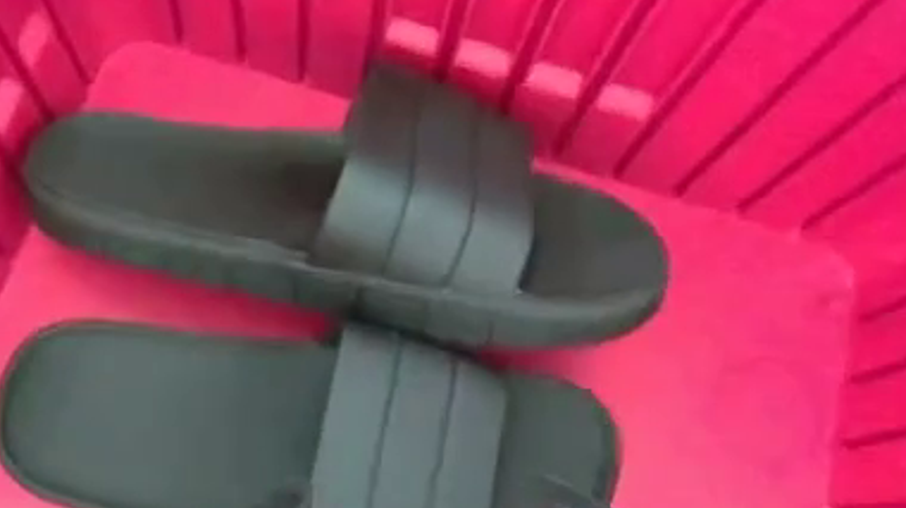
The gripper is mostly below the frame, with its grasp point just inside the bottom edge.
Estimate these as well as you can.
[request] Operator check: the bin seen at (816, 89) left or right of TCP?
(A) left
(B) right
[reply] B
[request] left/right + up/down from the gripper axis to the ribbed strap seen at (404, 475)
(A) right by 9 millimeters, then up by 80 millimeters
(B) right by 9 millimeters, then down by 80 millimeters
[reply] B
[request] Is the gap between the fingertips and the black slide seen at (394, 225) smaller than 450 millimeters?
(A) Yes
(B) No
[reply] A
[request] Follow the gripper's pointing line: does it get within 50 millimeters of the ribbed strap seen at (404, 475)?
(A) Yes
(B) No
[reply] B
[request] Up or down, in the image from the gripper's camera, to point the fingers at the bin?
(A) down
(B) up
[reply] B
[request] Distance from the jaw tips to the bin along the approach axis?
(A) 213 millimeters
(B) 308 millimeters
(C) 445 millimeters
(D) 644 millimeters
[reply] A
